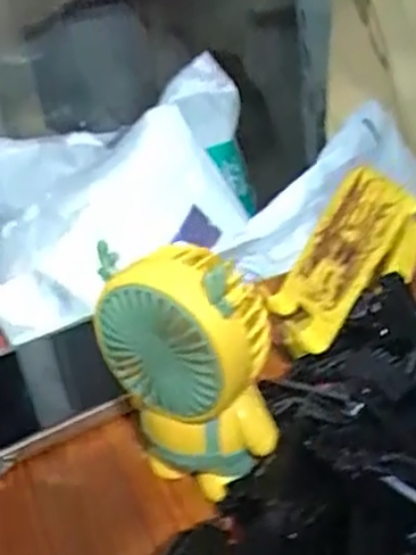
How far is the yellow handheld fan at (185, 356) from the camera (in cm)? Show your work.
Opposite edges: (211, 250), (211, 501)
Actual size ≈ 10.4 cm
Size in pixels = 501 − 250 = 251 px
Focal length ≈ 750 px
Depth = focal length × actual size ÷ size in pixels = 750 × 10.4 ÷ 251 = 31.1 cm
